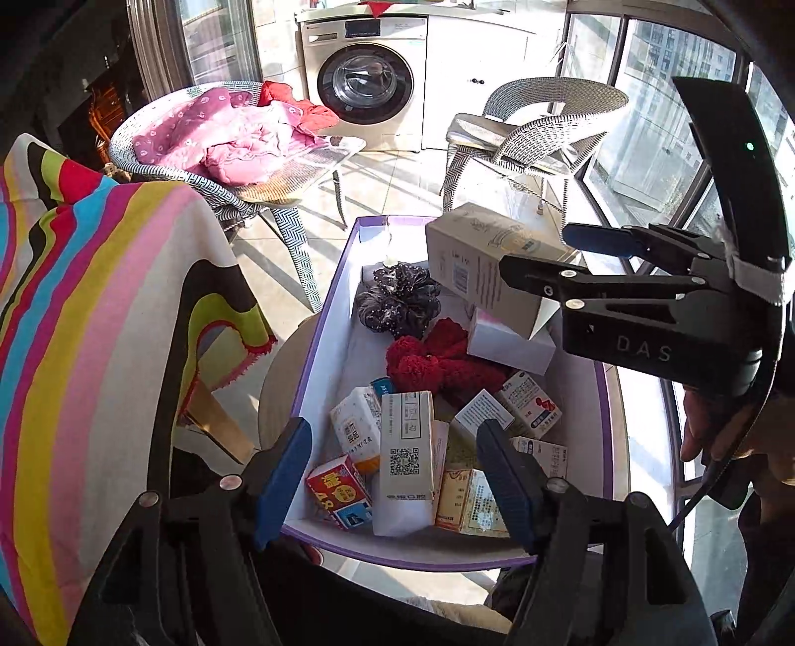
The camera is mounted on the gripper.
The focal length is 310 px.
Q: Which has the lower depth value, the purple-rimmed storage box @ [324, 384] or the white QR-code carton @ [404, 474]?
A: the white QR-code carton
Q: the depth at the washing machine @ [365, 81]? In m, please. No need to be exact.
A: 1.25 m
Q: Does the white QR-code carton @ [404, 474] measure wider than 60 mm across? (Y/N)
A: N
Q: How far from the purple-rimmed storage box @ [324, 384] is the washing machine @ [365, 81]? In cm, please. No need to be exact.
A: 179 cm
